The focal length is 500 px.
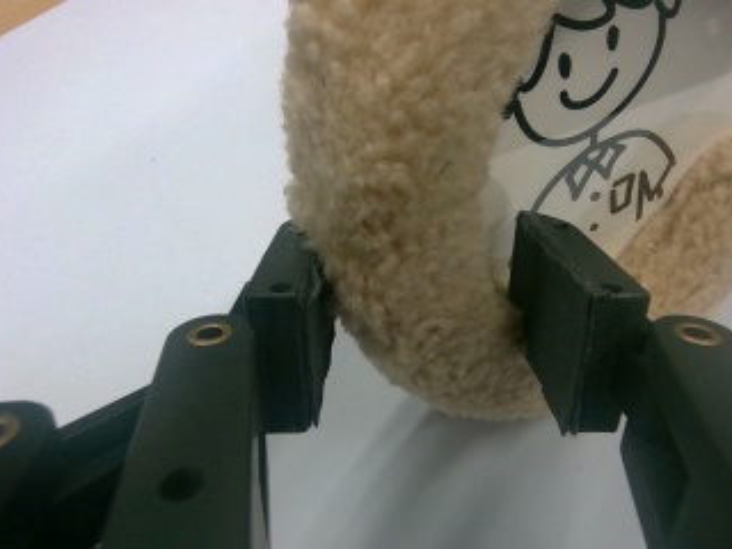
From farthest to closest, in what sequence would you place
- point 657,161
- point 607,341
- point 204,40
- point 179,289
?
point 204,40 → point 179,289 → point 657,161 → point 607,341

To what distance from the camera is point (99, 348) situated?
156 mm

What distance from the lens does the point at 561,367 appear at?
8.0cm

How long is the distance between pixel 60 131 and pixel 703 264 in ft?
0.819

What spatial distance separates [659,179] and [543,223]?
4.3 cm

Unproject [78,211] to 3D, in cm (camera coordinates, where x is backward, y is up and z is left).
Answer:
(-19.3, 2.4, 10.8)

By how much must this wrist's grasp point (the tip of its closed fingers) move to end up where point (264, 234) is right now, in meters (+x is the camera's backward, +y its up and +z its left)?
(-0.068, 0.009, 0.046)

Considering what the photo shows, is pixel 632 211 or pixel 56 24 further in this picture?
pixel 56 24

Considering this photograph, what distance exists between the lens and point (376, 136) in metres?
0.073

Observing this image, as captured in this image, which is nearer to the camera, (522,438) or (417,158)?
(417,158)

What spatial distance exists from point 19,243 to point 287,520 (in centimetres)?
14.4

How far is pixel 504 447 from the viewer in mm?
125

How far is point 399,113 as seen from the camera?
0.235 ft

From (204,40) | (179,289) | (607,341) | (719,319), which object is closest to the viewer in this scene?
(607,341)

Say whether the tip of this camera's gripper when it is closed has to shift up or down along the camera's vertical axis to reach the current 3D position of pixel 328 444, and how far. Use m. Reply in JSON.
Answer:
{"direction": "down", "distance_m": 0.049}

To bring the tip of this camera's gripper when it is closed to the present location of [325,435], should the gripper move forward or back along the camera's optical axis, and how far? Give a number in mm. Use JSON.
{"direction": "forward", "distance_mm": 25}

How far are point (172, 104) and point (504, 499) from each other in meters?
0.208

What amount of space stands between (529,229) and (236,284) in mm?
102

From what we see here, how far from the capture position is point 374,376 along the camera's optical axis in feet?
0.460

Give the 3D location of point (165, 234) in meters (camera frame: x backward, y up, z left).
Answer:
(-0.181, 0.014, 0.071)

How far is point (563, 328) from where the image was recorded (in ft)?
0.261

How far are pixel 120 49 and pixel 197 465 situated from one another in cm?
26.9

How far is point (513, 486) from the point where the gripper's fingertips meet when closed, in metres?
0.063

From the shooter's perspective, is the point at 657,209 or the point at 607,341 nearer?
the point at 607,341

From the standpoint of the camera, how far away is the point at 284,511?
0.403ft

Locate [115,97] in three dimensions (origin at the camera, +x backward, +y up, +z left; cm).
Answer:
(-23.4, 8.2, 11.5)

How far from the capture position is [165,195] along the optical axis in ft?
0.631
